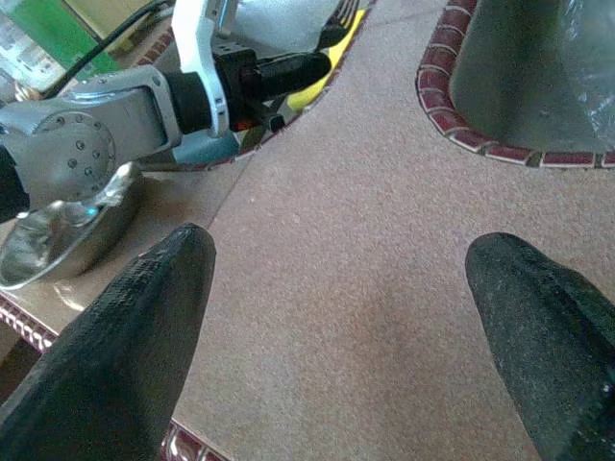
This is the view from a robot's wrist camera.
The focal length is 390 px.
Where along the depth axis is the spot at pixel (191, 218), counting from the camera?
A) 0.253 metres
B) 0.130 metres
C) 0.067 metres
A
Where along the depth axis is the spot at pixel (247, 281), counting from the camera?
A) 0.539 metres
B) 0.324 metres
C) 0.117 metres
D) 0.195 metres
D
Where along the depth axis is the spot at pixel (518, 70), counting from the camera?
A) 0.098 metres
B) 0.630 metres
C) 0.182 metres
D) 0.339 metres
D
